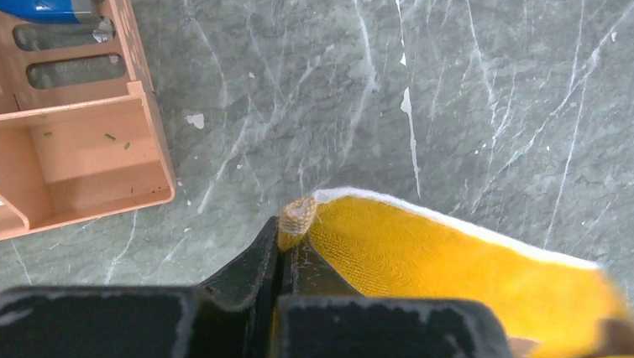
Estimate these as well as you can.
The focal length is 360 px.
Operator: Which has more distance from the camera: the surface at column 458, row 127 or the surface at column 151, row 274? Return JSON.
Robot: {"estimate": "surface at column 458, row 127"}
Operator: Which has more distance from the camera: the surface at column 263, row 287 or the surface at column 605, row 177? Return JSON.
Robot: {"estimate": "surface at column 605, row 177"}
Operator: Which has more distance from the camera: the surface at column 541, row 53 or the surface at column 320, row 185? Return JSON.
Robot: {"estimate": "surface at column 541, row 53"}
Operator: Find the distance between the surface at column 427, row 21 and the camera. In centimetres, please. Return JSON.
Robot: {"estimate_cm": 31.8}
Operator: Could you tell me how far apart the surface at column 151, row 274 and the surface at column 263, row 287 really are (centimetres)? Return JSON.
Robot: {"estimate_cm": 22.6}
Operator: Say how far the surface at column 427, row 21 is from the surface at column 320, row 185. In centimetres, please. Return JSON.
Robot: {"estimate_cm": 17.0}
